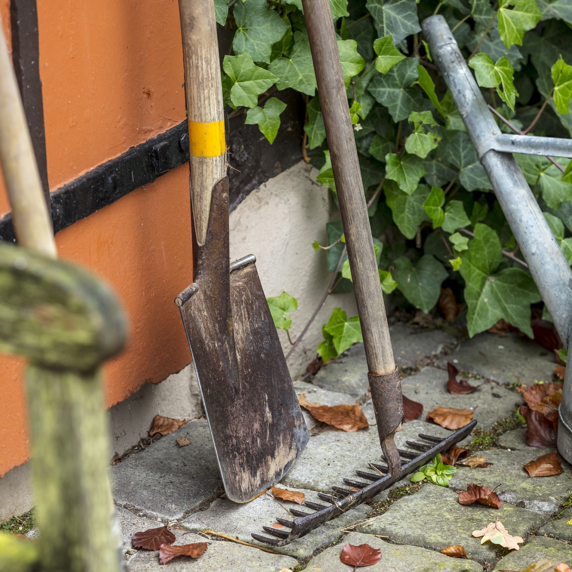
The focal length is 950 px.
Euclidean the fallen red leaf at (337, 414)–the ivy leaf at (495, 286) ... 0.288 m.
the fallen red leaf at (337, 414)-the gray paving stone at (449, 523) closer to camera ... The gray paving stone.
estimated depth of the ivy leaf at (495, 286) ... 1.256 m.
